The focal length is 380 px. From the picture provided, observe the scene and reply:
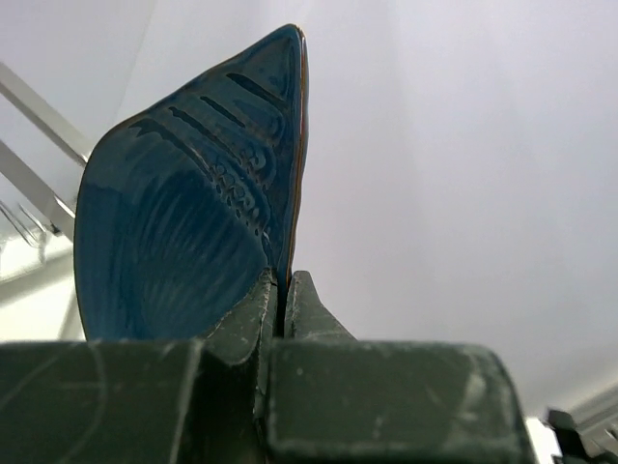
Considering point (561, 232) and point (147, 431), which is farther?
point (561, 232)

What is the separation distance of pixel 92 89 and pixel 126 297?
0.625 metres

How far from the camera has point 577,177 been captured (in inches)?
22.35

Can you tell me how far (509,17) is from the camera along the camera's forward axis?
20.71 inches

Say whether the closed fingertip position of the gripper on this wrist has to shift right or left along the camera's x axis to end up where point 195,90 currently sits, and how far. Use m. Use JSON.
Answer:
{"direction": "left", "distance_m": 0.041}

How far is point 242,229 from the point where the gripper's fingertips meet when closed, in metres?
0.028

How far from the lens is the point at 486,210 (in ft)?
2.033

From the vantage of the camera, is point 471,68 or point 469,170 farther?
point 469,170

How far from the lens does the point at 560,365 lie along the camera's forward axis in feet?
2.201

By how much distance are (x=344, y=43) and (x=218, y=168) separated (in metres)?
0.524

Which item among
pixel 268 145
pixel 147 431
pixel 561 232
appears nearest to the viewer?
pixel 147 431

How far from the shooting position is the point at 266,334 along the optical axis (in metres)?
0.085

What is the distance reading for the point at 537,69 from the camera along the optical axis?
0.536 metres

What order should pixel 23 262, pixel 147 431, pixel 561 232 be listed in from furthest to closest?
pixel 23 262 > pixel 561 232 > pixel 147 431

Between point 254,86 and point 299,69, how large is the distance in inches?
0.84

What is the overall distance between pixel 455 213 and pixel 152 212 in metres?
0.564

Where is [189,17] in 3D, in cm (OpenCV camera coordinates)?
(-19.6, -38.2, 65.9)

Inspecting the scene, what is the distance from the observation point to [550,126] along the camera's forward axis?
0.555m

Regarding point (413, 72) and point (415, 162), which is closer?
point (413, 72)

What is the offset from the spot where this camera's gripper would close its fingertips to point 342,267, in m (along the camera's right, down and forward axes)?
(0.083, 0.044, 0.581)

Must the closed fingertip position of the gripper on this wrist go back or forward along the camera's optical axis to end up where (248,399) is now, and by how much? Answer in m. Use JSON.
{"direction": "back", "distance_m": 0.095}

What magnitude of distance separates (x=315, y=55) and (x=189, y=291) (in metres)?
0.549

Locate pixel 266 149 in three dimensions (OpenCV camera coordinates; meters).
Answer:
(-0.014, -0.034, 0.151)

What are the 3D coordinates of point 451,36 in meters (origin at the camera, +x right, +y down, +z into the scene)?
(0.220, -0.292, 0.550)

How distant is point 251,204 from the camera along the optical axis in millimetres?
155

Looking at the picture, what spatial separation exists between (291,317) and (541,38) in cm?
62.0

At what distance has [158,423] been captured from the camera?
31 mm
